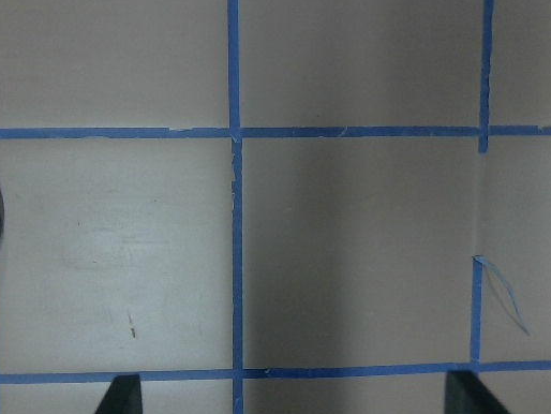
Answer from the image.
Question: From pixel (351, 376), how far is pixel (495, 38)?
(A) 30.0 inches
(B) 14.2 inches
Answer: B

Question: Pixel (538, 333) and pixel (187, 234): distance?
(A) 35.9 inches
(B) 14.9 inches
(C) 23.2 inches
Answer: B

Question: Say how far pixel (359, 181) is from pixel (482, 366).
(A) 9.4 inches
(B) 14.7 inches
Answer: A

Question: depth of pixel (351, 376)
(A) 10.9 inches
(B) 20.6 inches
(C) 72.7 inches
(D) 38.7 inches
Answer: B

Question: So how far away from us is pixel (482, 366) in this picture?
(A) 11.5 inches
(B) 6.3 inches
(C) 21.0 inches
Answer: C

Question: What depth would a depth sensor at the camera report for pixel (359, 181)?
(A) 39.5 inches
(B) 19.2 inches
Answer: B

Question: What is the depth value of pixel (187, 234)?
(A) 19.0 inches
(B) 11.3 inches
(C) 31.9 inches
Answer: A

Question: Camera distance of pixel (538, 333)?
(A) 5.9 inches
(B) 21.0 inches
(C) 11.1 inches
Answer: B

